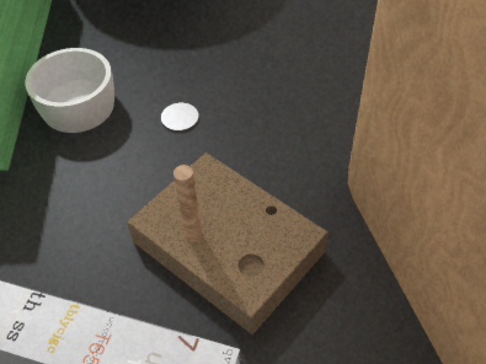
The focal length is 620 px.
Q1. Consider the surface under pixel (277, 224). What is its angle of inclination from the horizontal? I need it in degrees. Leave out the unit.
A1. 0

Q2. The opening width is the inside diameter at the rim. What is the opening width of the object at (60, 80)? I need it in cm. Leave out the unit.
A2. 4.8

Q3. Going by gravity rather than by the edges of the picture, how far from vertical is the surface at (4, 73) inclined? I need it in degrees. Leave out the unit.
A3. 0

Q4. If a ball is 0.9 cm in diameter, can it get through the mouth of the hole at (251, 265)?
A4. yes

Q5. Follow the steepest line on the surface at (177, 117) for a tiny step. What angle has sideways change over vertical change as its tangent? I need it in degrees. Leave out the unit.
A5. 90

